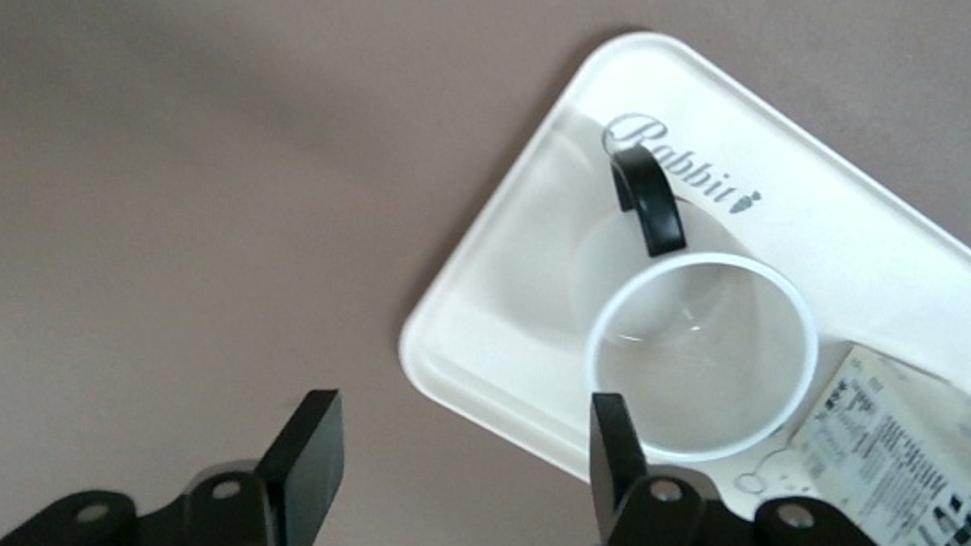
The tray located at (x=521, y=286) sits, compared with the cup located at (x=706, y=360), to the left in the photo.
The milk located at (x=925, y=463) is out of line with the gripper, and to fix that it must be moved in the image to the left.
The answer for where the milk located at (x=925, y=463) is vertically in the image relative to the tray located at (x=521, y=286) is down.
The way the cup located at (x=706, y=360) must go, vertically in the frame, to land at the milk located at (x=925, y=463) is down.
